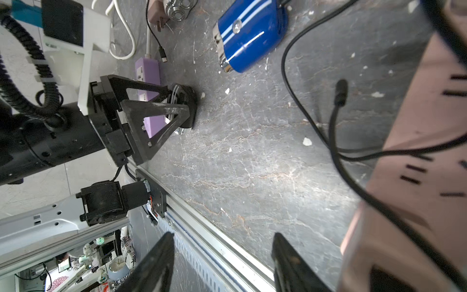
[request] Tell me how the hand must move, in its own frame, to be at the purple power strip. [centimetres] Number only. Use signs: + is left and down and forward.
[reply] (15.7, -7.5, 29.0)
